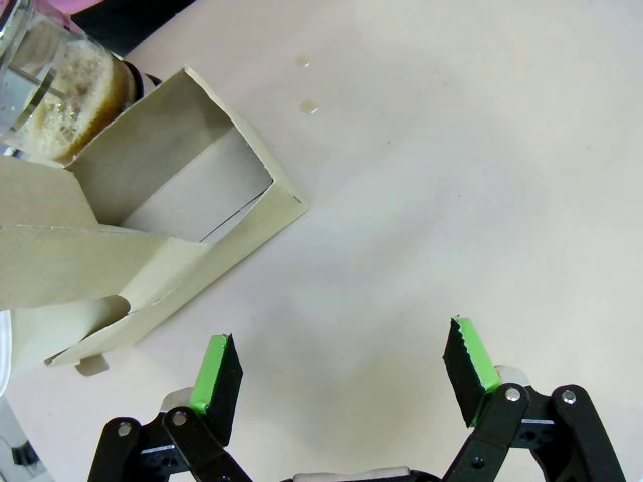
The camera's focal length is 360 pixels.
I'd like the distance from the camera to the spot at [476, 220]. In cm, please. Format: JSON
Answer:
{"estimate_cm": 22.9}
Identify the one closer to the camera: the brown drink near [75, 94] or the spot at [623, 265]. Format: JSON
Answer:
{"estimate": "brown drink near [75, 94]"}
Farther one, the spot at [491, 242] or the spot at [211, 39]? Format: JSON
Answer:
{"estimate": "spot at [211, 39]"}
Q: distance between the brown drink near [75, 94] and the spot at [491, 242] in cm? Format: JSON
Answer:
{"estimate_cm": 28.8}
